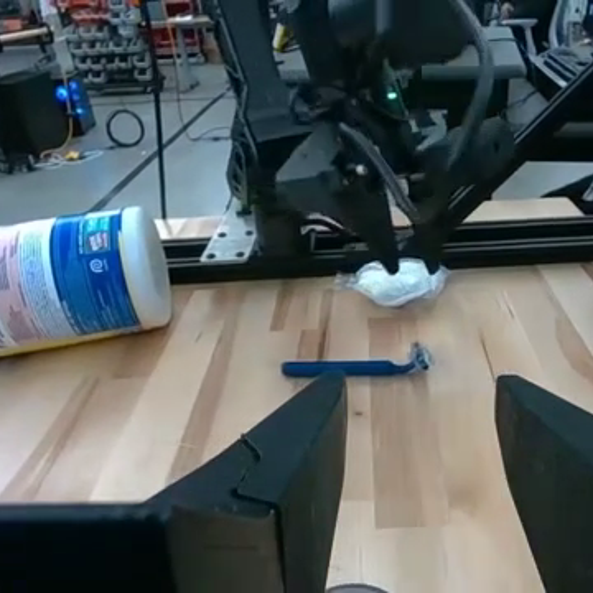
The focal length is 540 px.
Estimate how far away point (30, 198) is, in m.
3.154
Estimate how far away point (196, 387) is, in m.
0.409
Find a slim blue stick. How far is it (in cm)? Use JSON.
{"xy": [356, 369], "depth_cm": 41.3}
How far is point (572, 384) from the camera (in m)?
0.393
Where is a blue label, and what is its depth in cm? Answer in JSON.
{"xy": [7, 289], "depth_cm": 40.0}
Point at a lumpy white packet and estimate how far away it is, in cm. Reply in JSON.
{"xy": [394, 284], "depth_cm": 47.2}
